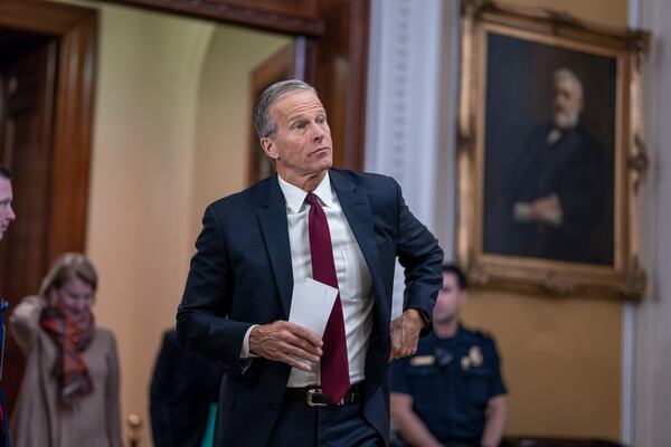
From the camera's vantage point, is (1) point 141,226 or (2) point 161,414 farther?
(1) point 141,226

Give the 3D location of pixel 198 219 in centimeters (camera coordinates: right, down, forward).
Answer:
(-115, -3, 877)

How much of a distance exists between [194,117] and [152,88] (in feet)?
1.42

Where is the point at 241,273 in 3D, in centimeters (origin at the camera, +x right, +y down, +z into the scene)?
(-27, 14, 300)

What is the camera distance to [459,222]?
6.37m

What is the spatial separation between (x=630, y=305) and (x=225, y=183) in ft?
11.5

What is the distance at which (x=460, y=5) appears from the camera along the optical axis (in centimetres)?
656

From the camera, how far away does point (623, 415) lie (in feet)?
22.6

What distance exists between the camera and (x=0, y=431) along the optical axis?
3273mm

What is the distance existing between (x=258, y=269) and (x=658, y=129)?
15.9ft

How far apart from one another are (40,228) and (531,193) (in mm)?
3675

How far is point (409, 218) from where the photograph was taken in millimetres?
3252

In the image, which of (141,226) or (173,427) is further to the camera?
(141,226)

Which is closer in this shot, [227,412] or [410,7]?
[227,412]

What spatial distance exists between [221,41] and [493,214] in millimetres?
3224

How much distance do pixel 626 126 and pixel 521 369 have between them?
5.88ft

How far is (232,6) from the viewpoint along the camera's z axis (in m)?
6.20

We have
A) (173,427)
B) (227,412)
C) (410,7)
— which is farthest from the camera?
(410,7)

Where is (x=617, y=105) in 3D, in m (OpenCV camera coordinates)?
(1.89, -0.79, 7.00)

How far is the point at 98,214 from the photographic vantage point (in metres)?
8.23

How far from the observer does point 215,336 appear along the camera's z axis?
2936 millimetres

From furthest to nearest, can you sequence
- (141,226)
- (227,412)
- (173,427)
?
(141,226)
(173,427)
(227,412)

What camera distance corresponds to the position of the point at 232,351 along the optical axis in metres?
2.92
